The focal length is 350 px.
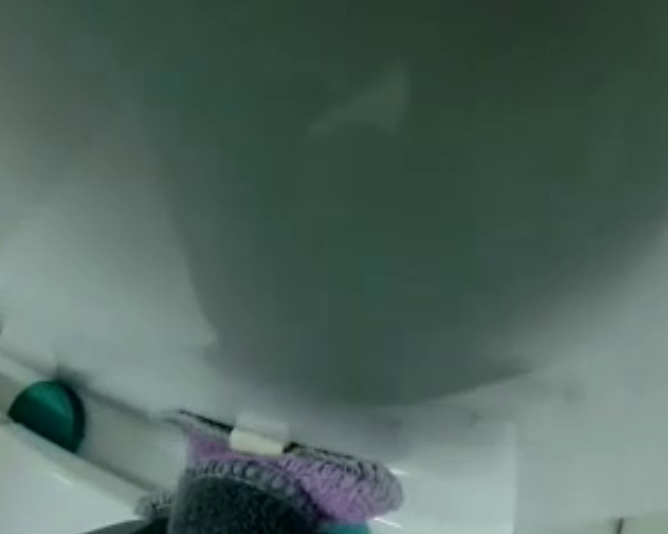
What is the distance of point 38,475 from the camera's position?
105 millimetres

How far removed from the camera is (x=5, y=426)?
111 mm

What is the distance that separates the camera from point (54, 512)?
0.100m

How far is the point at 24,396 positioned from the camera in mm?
144

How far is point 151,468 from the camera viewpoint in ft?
0.487
